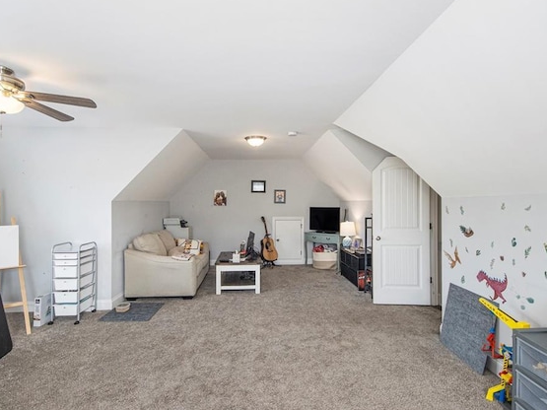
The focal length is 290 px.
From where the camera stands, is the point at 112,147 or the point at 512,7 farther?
the point at 112,147

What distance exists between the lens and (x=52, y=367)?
240 cm

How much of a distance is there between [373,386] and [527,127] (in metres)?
2.00

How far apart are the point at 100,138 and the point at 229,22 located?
9.63 ft

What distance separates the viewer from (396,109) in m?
2.43

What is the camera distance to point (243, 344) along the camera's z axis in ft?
9.30

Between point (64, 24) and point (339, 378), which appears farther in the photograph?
point (339, 378)

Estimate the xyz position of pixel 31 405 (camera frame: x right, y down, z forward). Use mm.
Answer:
(-1684, 1391, 1943)

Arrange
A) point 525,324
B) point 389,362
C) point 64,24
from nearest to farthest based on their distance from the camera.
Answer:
point 64,24 → point 525,324 → point 389,362

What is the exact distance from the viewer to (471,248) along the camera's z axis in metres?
2.72

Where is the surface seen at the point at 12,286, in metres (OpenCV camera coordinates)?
(-3.42, 1.06, 3.65)

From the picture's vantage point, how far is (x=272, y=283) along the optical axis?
5068 millimetres

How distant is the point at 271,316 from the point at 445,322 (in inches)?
72.8

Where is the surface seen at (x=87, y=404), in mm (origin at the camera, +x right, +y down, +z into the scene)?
(-1299, 1390, 1965)

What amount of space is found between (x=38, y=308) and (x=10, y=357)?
2.39ft

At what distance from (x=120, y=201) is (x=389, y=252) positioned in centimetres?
381

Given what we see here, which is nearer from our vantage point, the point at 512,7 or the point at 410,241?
the point at 512,7

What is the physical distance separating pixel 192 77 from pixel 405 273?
3558mm

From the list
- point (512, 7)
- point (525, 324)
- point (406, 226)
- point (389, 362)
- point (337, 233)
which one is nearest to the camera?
point (512, 7)

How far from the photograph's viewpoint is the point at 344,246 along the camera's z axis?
5686 mm

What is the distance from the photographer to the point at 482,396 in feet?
6.96

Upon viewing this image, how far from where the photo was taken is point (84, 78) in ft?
7.27

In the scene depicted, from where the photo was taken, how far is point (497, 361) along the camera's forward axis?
93.3 inches
